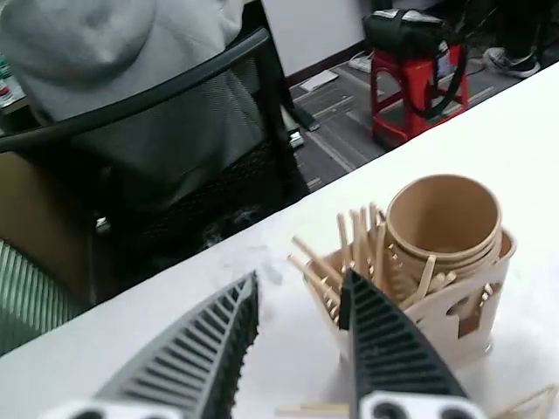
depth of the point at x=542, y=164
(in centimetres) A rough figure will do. 49 centimetres
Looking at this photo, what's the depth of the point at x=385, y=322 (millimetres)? 103 millimetres
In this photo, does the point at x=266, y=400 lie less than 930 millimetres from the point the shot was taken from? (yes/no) yes
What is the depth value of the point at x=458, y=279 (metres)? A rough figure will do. 0.28 metres
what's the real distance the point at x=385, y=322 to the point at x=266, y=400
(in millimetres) 358 millimetres
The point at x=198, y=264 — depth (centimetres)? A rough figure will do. 59 centimetres
